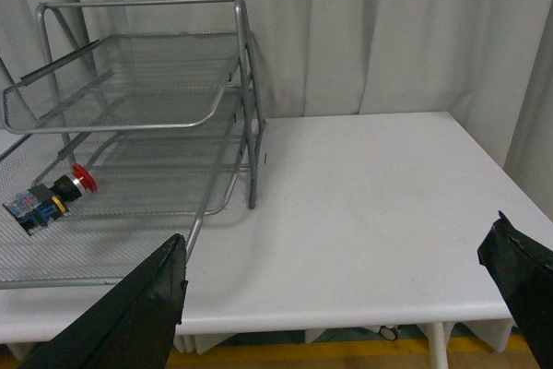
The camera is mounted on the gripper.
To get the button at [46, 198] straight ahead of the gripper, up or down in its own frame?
down
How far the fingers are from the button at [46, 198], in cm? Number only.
38.2
